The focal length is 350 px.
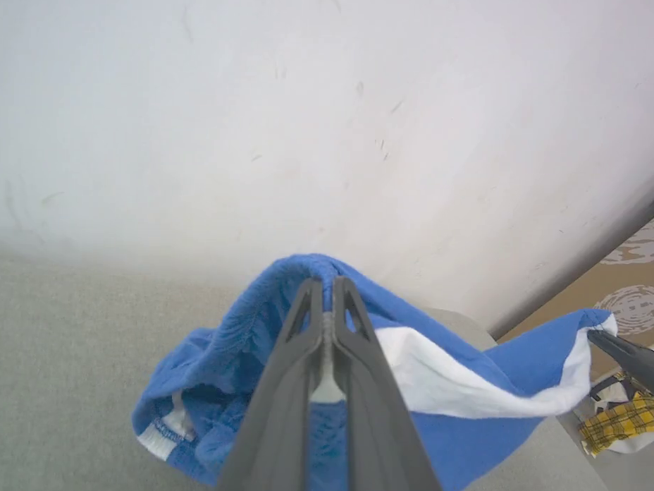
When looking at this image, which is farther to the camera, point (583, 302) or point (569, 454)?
point (583, 302)

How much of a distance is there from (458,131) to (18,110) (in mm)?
536

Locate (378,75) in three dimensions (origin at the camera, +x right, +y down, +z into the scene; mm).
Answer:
(63, -209, 423)

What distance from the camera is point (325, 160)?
48.5 centimetres

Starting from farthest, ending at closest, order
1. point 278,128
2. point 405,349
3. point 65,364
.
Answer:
point 278,128
point 65,364
point 405,349

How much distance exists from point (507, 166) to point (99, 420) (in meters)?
0.669

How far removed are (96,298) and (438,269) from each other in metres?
0.670

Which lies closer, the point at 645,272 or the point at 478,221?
the point at 478,221

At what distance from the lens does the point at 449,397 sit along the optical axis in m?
0.128

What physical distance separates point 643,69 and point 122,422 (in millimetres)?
865

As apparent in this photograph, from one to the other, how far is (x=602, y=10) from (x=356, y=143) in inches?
15.51

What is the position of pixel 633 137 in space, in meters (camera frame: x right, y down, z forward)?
(0.643, -0.227, 0.689)

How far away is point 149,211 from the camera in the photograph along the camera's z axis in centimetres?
45.6

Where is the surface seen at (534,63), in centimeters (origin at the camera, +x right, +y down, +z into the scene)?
(29.9, -26.2, 48.2)

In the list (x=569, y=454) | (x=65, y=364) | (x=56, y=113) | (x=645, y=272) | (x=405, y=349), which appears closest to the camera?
(x=405, y=349)

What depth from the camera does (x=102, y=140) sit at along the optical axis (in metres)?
0.376

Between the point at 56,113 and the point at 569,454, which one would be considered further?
the point at 569,454

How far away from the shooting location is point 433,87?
456 mm

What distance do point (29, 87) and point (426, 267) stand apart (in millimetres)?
704

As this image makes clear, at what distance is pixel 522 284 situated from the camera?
3.404 ft

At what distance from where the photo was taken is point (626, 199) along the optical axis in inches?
34.31

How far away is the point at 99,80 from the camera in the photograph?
1.101 feet

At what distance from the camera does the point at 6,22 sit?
28.3 cm
